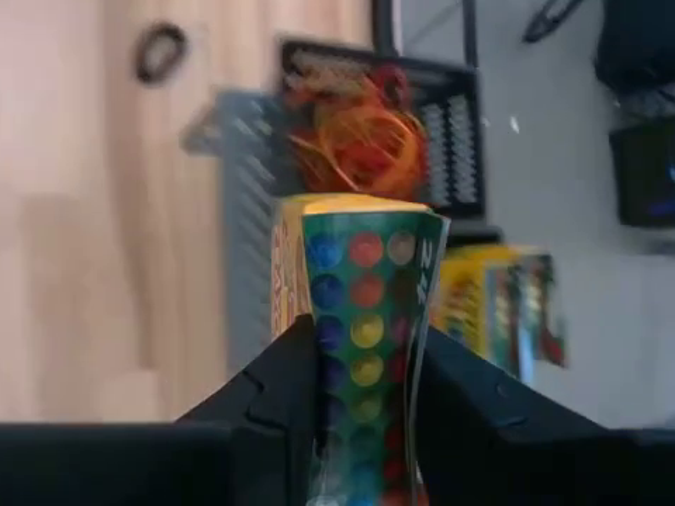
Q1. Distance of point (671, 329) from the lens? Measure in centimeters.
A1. 238.8

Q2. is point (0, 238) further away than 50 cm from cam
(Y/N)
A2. N.

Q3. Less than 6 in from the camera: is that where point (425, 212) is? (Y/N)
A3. Y.

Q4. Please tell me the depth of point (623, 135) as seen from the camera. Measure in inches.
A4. 84.7

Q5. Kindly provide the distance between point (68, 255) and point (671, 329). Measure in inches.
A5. 112.0

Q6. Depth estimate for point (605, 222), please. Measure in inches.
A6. 84.1

